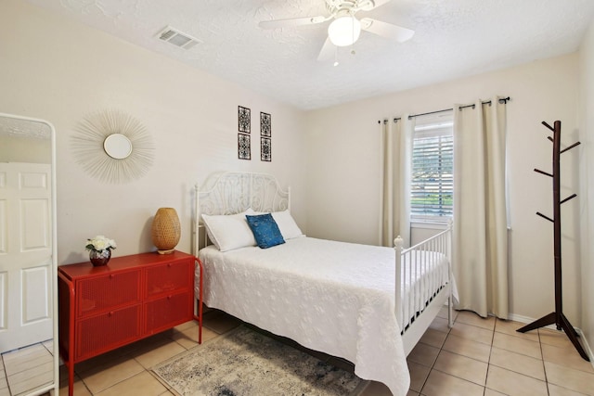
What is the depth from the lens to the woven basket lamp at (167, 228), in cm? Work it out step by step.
Edge pixels: (165, 207), (165, 254)
Physical span across the line of sight ~ 39.7 cm
Span in the image = 254 - 207 = 47 px
Focal length ~ 280 px
Distance = focal length * physical span / span in the image = 280 * 39.7 / 47 = 236.5 cm
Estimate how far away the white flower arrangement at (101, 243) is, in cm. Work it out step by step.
Edge pixels: (85, 245), (116, 245)
Physical span across the line of sight ~ 22.4 cm
Span in the image = 116 - 85 = 31 px
Distance = focal length * physical span / span in the image = 280 * 22.4 / 31 = 202.3 cm
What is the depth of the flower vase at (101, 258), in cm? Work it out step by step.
Edge pixels: (89, 256), (111, 256)
Physical span across the line of sight ~ 15.8 cm
Span in the image = 111 - 89 = 22 px
Distance = focal length * physical span / span in the image = 280 * 15.8 / 22 = 201.1 cm
